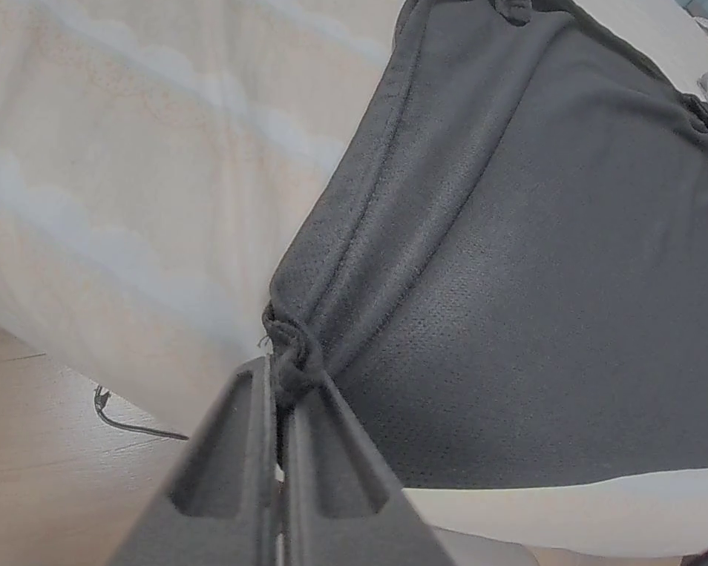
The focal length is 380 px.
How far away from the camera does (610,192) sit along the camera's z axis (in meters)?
0.228

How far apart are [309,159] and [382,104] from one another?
4.7 centimetres

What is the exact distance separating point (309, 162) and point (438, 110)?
0.249 feet

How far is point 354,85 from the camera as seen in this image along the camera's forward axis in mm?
161

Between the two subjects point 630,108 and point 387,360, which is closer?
point 387,360

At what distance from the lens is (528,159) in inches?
7.73

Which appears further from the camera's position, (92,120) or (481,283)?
(481,283)

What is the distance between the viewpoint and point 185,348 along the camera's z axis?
0.386 feet

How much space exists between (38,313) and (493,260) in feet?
0.591

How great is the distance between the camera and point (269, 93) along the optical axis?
14.1 centimetres

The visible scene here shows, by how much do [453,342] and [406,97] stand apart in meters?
0.109

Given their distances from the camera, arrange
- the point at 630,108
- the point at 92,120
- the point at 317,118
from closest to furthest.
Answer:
1. the point at 92,120
2. the point at 317,118
3. the point at 630,108

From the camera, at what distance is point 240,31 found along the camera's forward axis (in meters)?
0.142

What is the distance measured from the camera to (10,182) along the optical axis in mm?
94

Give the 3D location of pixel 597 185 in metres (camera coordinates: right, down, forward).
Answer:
(0.155, -0.051, 0.223)

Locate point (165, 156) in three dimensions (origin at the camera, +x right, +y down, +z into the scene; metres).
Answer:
(-0.065, -0.042, 0.118)

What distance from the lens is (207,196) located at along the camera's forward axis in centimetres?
12.3

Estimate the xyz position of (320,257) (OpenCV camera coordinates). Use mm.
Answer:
(-11, -8, 128)

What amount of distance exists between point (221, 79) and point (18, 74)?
0.275ft

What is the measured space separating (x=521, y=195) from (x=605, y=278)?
74mm

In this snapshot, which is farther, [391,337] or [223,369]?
[391,337]

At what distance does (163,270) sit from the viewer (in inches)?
4.49

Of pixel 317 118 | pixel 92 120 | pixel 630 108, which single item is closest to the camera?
pixel 92 120
